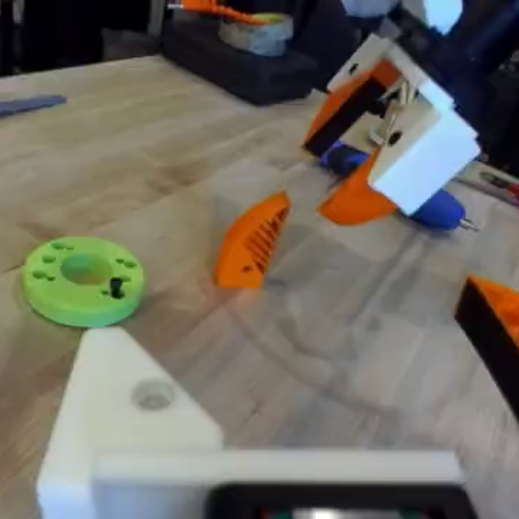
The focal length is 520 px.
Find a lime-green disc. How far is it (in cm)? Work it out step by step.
Location: (84, 281)
Endpoints: (23, 281), (144, 281)
Size in the image = 144 − 23 = 121 px
Real size ≈ 8.6 cm
Distance = focal length × real size / size in the image = 520 × 8.6 / 121 = 37.0 cm
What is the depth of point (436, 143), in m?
0.289
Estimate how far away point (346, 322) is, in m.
0.453
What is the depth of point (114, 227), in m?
0.482
